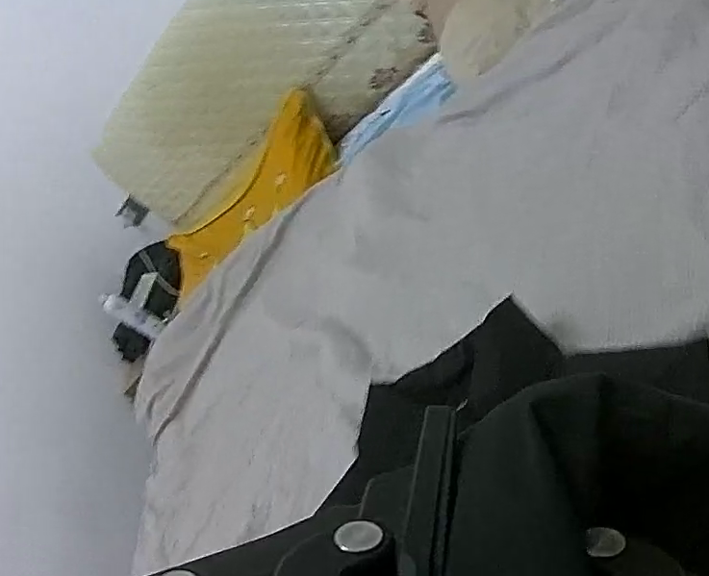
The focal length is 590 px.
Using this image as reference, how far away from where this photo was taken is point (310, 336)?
34.93 inches

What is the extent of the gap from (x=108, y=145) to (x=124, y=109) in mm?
140

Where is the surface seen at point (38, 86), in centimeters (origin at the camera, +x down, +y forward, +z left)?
(-56.5, 148.6, 95.4)

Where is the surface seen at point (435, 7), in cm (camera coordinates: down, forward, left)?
(-55.3, 106.6, -14.1)

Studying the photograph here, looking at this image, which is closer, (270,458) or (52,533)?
(270,458)

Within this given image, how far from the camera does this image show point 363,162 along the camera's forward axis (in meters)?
0.986

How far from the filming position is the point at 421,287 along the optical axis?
714mm

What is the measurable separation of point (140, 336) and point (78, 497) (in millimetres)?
538

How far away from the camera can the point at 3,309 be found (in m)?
1.635

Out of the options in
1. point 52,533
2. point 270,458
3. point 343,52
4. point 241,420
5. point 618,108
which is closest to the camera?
point 618,108

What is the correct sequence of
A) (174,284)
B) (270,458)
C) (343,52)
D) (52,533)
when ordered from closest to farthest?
(270,458) → (343,52) → (52,533) → (174,284)

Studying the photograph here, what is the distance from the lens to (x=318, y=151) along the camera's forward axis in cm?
127.5

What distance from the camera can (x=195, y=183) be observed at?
157.2 centimetres

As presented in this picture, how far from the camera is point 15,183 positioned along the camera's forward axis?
1763 millimetres

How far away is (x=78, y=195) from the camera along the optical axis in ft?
5.839

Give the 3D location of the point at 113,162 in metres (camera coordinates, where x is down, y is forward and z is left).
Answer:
(-0.345, 1.577, 0.707)

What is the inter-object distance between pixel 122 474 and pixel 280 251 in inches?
39.03

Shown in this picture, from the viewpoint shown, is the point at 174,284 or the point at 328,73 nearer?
the point at 328,73

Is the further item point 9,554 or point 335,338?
point 9,554

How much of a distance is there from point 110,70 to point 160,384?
83.2cm

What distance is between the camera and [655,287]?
0.434m

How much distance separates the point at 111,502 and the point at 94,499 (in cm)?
5.4

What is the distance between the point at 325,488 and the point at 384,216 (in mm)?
405
